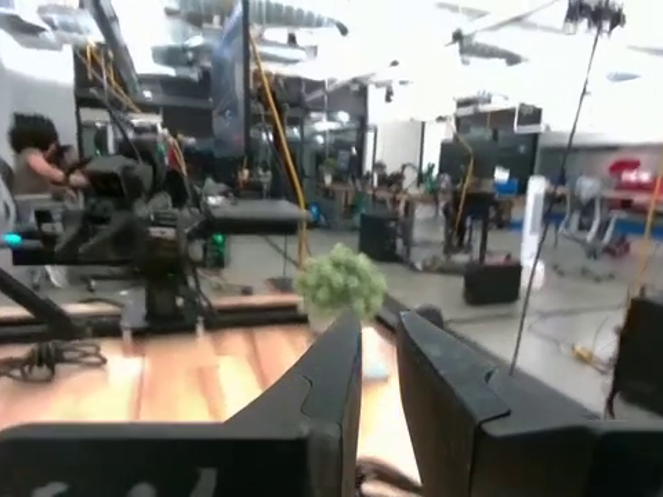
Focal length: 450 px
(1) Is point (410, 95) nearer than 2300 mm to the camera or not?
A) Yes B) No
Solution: B
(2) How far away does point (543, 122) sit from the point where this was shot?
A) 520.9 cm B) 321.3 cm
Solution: A
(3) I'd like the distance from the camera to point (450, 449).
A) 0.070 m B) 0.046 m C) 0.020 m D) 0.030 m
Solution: A
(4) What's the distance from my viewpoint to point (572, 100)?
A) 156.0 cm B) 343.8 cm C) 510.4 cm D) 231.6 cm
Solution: C
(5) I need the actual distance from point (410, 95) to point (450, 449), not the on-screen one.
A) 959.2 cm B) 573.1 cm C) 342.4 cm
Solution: B
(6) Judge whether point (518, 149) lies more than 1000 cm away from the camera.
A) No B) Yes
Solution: A
